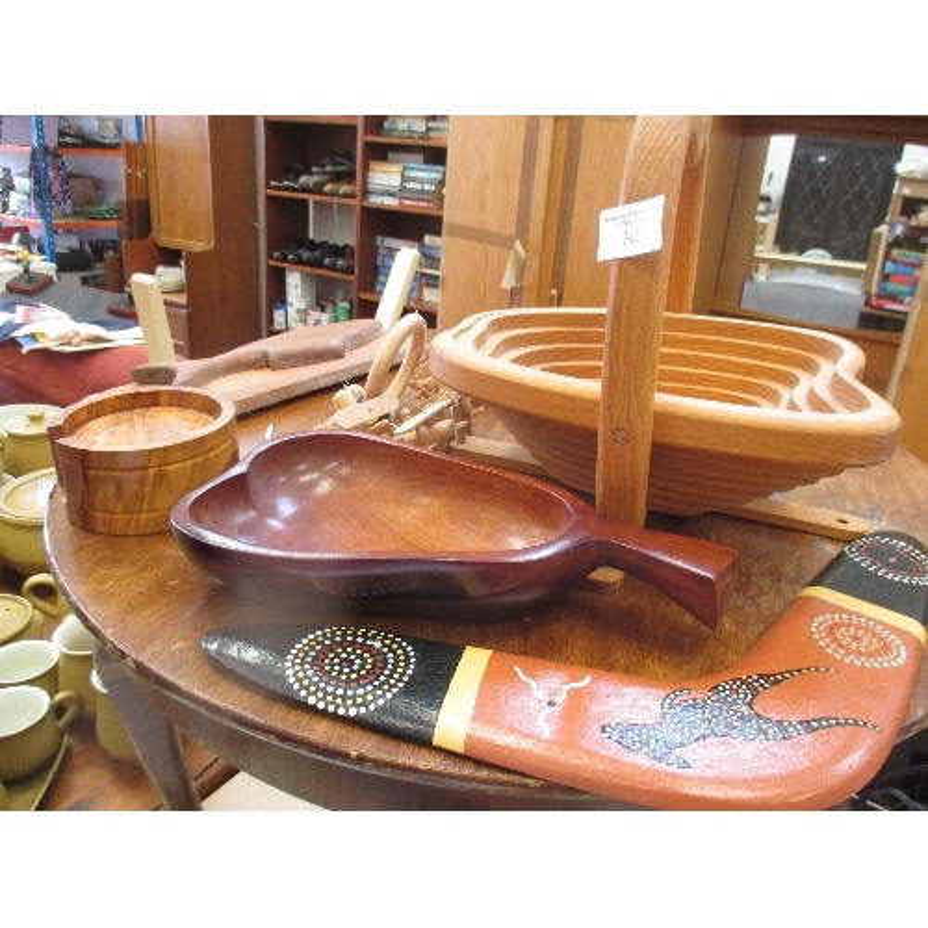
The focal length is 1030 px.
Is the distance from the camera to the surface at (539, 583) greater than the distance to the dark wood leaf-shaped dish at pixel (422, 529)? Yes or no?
no
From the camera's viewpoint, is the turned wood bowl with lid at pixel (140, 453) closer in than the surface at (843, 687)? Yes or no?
no
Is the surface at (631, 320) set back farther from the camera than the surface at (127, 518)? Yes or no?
no
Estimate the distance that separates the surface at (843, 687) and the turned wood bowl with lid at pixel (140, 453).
398 mm
